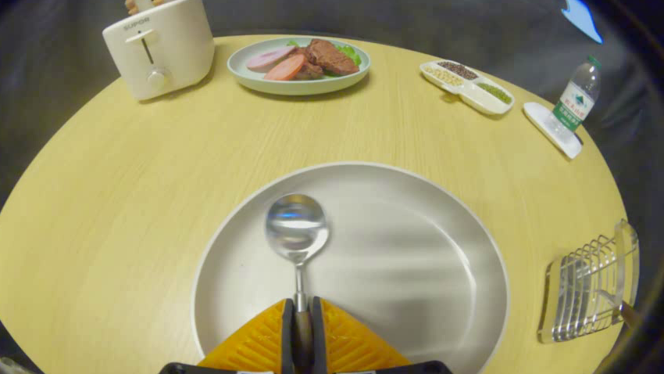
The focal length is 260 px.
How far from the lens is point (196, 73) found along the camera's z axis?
32.7 centimetres

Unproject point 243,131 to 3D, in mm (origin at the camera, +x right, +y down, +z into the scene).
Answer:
(-102, -75, 280)

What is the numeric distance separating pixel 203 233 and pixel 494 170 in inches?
12.73

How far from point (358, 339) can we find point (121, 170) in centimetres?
32.2

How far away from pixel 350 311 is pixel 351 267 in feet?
0.12

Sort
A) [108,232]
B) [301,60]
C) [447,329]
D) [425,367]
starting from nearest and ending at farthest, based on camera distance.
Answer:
[425,367], [447,329], [108,232], [301,60]

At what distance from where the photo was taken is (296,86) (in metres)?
0.30

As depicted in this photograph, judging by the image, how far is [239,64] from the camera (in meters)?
0.36

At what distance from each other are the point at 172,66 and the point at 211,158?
21.0 centimetres

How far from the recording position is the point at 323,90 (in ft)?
1.02

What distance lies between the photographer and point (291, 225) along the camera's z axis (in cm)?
17.5

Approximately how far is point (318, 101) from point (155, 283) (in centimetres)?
30.3

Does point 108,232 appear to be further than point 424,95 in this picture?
No

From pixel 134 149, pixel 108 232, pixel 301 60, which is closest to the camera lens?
pixel 108 232

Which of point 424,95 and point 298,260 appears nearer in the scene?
point 298,260

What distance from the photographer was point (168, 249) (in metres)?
0.18

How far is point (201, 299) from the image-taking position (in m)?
0.13

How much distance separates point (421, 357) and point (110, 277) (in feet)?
0.90

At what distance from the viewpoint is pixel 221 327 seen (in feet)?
0.43

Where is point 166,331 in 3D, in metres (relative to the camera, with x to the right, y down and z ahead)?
(-0.127, 0.128, 0.138)

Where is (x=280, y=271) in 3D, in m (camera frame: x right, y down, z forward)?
(-0.035, 0.068, 0.169)

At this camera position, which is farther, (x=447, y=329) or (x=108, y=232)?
(x=108, y=232)

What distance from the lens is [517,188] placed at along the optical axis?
255 millimetres
